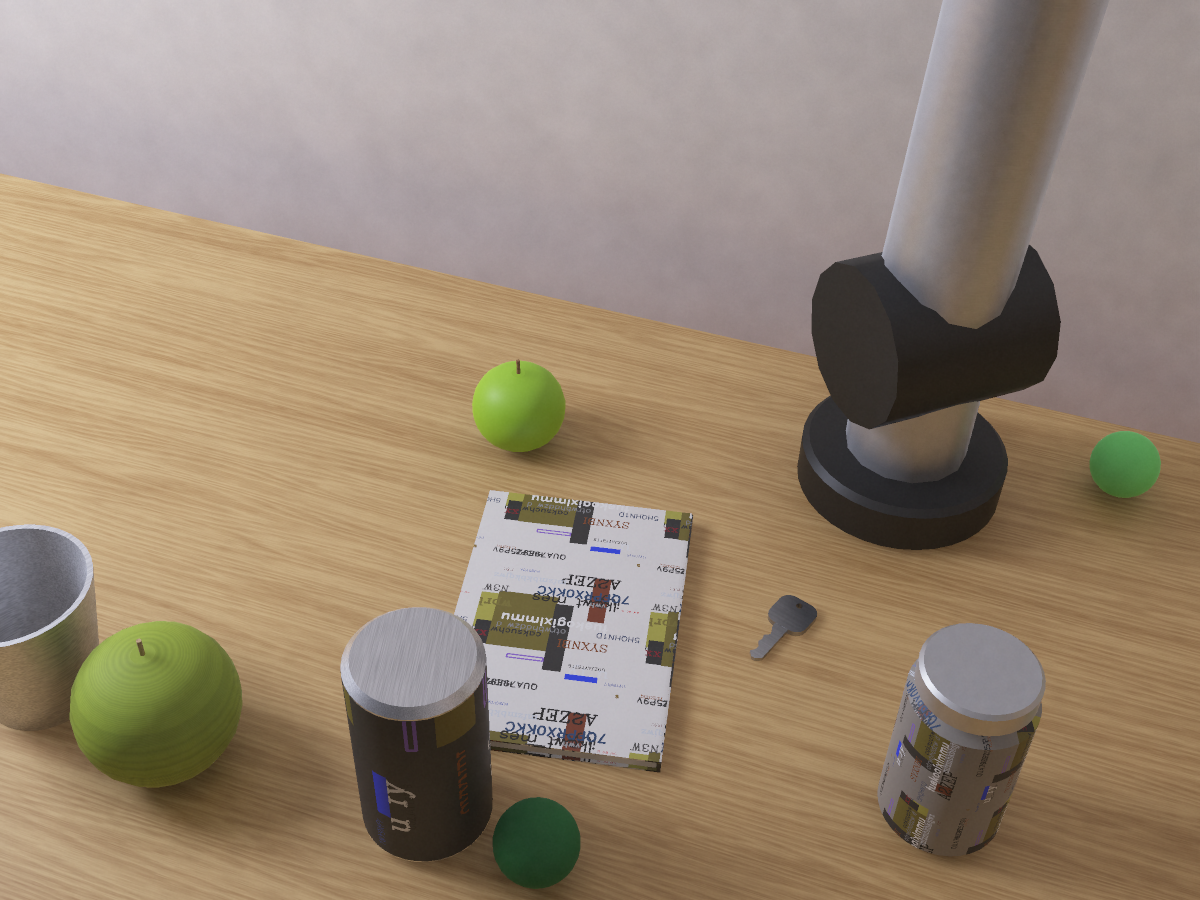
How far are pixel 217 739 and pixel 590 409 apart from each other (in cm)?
36.1

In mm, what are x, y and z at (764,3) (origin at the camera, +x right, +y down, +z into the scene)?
(113, -307, 962)

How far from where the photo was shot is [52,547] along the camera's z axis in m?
0.748

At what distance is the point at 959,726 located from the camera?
63.6cm

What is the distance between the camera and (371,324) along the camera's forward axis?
102.1cm

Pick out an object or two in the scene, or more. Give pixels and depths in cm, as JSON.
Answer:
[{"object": "can", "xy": [420, 731], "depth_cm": 62.0}, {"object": "key", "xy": [785, 623], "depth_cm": 81.2}]

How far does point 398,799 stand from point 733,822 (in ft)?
0.576

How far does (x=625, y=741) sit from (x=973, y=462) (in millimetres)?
295

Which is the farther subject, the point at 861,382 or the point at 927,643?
the point at 861,382

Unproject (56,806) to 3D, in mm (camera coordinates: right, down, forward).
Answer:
(-277, 182, 712)

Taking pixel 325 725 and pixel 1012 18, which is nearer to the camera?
pixel 1012 18

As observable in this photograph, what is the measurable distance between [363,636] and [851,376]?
1.104 ft

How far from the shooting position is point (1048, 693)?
2.568 feet

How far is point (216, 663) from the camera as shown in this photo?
70.3cm

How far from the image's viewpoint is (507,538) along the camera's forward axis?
849mm

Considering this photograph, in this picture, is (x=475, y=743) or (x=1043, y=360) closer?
(x=475, y=743)

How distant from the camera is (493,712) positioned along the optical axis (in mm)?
752

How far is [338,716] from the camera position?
29.87 inches
